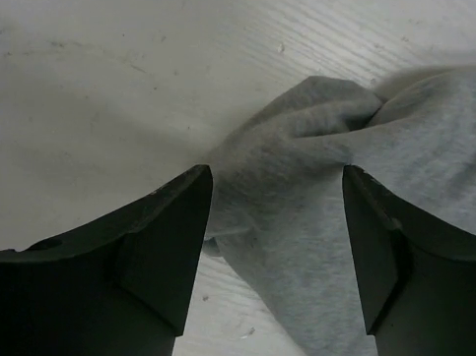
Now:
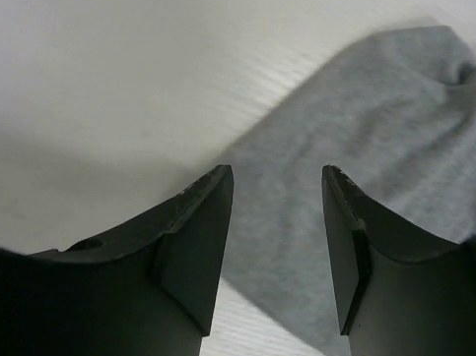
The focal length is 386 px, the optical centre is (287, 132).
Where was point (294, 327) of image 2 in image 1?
hidden
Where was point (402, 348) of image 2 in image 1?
on the gripper
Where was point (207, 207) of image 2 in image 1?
on the gripper
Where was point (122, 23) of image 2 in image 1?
out of view
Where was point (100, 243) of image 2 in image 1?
on the gripper
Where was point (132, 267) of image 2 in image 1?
on the gripper
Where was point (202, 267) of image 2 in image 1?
on the gripper
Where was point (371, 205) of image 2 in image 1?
on the gripper
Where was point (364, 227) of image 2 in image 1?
on the gripper
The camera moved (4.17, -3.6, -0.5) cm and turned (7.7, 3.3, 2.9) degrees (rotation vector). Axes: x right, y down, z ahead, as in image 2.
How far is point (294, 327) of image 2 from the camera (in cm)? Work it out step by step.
In image 1: hidden, so can't triangulate
Depth ≈ 20.7 cm
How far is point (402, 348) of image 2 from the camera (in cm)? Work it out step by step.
In image 1: it moves with the camera, so can't triangulate
Depth ≈ 6.3 cm
